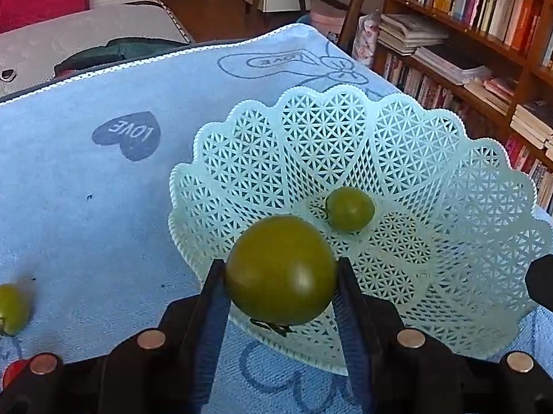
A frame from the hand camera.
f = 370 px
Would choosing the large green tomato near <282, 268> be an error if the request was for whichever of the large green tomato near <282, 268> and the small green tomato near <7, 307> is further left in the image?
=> yes
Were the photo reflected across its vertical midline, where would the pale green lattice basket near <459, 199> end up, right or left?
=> left
